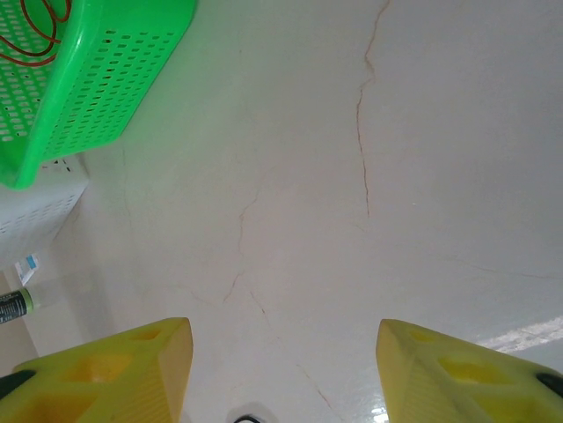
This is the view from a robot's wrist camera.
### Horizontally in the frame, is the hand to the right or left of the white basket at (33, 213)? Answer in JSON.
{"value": "right"}

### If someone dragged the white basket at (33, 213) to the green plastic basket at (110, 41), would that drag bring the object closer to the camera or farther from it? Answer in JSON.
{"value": "closer"}

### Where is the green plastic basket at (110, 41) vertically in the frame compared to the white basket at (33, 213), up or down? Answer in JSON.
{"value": "up"}

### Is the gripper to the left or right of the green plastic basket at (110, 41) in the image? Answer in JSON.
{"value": "right"}

